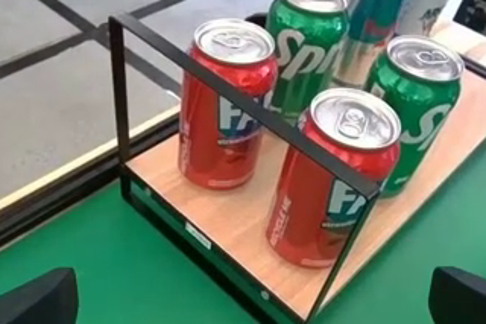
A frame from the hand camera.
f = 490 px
fingers to the green Sprite can near 419,69 how far
=> 0.291m
